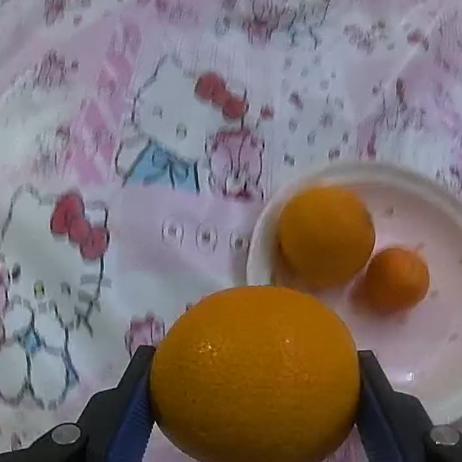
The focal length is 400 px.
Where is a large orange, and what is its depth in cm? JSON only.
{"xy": [256, 373], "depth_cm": 9.1}
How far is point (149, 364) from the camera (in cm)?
10.6
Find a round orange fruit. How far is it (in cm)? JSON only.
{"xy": [325, 230], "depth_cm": 23.2}
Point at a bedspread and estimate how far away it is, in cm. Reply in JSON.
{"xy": [203, 39], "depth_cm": 32.8}
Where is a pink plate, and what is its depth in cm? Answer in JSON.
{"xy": [444, 350], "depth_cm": 25.6}
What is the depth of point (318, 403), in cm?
9.1
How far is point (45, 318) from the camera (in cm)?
21.0
